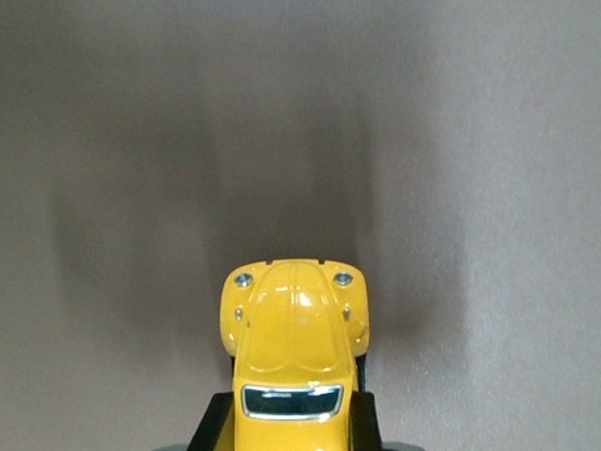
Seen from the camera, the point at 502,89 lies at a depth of 0.160 m.
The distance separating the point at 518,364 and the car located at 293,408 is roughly 0.083 m.
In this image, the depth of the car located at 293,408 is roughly 0.133 m.
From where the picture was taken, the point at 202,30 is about 0.170 m away.
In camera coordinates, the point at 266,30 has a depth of 0.167 m.
